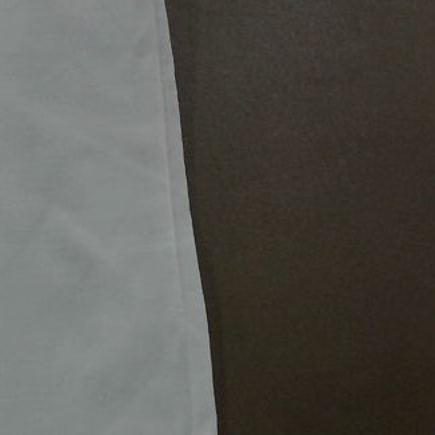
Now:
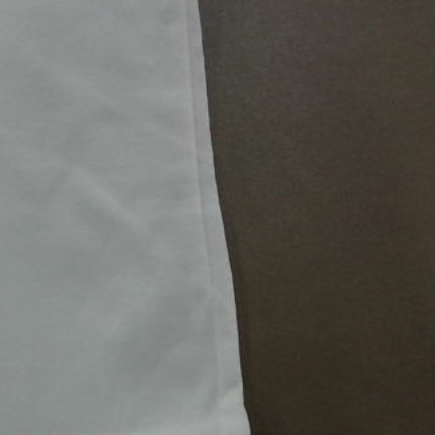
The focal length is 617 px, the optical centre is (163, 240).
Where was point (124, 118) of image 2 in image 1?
[101, 154]
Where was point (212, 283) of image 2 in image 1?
[186, 316]
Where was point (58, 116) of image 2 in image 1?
[37, 156]
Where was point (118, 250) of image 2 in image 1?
[95, 286]
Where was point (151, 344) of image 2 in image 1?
[127, 378]
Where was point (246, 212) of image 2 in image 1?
[219, 243]
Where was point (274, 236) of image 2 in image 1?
[247, 266]
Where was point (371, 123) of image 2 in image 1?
[345, 146]
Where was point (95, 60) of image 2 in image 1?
[72, 98]
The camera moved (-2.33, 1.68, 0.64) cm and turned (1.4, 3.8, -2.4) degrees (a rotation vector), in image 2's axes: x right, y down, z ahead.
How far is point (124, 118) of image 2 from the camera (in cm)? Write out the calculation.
In image 1: (101, 154)
Lens distortion: small
With the camera's turn undone = (101, 154) rotated by (-1.4, -3.8, 2.4) degrees = (63, 165)
Parallax in x = 63 - 124 = -61 px
Pixels from centre = 63 - 163 = -100 px
Depth = (focal length * move right - pixels from centre * move ahead) / parallax = (617 * (-2.33) - (-100) * 0.64) / (-61) = (-1437.61 - (-64)) / (-61) = -1373.61 / (-61) = 22.5 cm
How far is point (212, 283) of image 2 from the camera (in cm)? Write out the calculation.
In image 1: (186, 316)
Lens distortion: small
With the camera's turn undone = (186, 316) rotated by (-1.4, -3.8, 2.4) degrees = (142, 331)
Parallax in x = 142 - 212 = -70 px
Pixels from centre = 142 - 163 = -21 px
Depth = (focal length * move right - pixels from centre * move ahead) / parallax = (617 * (-2.33) - (-21) * 0.64) / (-70) = (-1437.61 - (-13.44)) / (-70) = -1424.17 / (-70) = 20.3 cm
